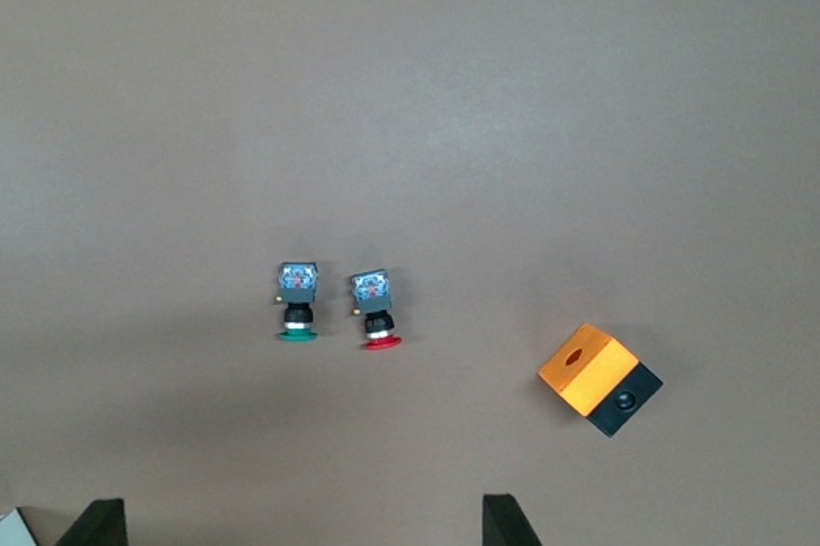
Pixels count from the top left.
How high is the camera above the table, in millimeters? 615 mm
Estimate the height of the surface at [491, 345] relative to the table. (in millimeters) 0 mm
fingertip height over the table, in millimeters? 463 mm
